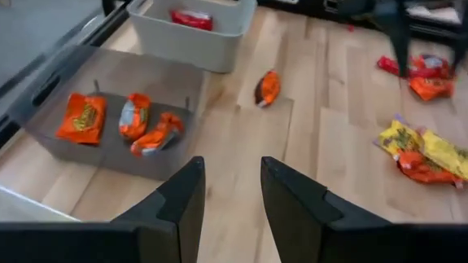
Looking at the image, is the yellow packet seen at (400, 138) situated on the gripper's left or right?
right
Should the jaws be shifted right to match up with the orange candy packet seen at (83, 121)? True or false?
False.
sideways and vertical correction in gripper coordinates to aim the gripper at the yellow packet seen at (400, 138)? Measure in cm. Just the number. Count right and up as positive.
(26.2, -9.5)
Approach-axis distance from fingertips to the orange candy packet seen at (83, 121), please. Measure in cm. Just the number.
22.9
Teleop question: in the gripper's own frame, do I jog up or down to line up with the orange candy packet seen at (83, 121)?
down
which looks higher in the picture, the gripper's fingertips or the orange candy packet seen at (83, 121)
The orange candy packet seen at (83, 121).
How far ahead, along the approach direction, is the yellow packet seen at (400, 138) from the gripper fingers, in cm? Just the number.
24.9
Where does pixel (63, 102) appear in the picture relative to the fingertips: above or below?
Above.
